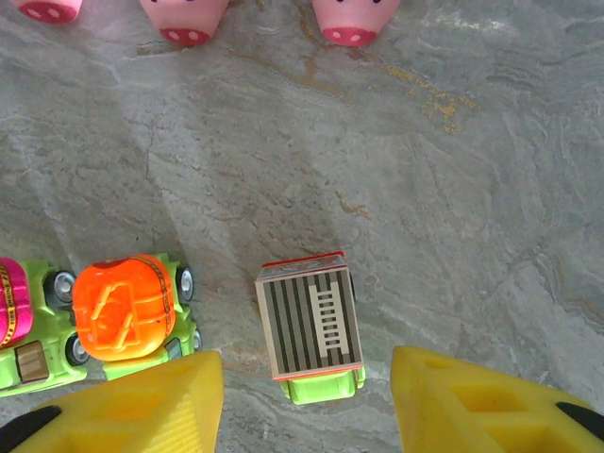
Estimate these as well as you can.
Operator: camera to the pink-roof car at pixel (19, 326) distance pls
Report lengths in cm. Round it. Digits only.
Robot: 11
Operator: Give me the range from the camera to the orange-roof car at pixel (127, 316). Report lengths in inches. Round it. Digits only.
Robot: 4
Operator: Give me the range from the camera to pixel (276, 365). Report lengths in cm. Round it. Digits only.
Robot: 10
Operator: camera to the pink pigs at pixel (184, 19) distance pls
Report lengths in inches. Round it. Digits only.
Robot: 5
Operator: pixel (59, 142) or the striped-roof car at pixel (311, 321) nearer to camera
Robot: striped-roof car at pixel (311, 321)
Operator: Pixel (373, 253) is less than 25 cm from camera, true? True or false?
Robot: True.
